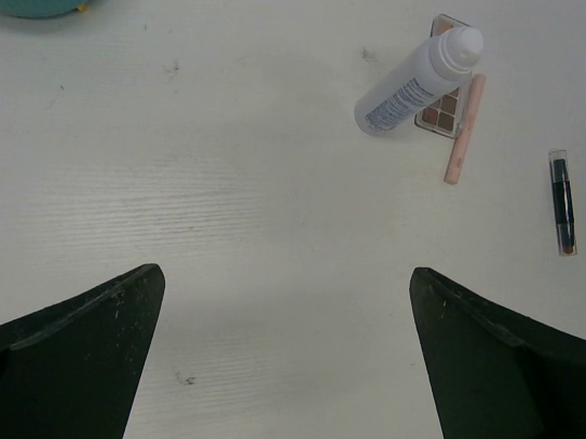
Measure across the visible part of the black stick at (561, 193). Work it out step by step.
Real size ≈ 12.4 cm
Edges: (557, 150), (568, 255)
Apparent size = √((568 - 557)² + (255 - 150)²) = 106 px
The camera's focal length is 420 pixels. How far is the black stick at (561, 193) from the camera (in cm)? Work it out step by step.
Depth = focal length · real size / apparent size = 420 · 12.4 / 106 = 49.1 cm
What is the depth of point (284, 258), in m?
0.389
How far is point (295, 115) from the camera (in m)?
0.405
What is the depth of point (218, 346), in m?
0.366
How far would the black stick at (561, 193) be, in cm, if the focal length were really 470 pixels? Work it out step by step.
Depth = focal length · real size / apparent size = 470 · 12.4 / 106 = 55.0 cm
